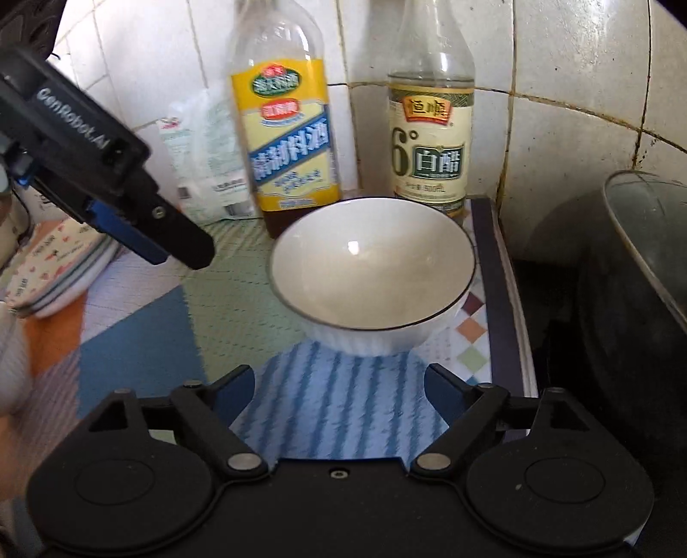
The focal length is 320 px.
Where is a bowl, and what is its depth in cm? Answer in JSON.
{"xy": [370, 276], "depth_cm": 20.5}
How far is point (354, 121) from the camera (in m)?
0.262
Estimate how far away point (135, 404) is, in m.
0.071
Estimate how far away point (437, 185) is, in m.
0.212
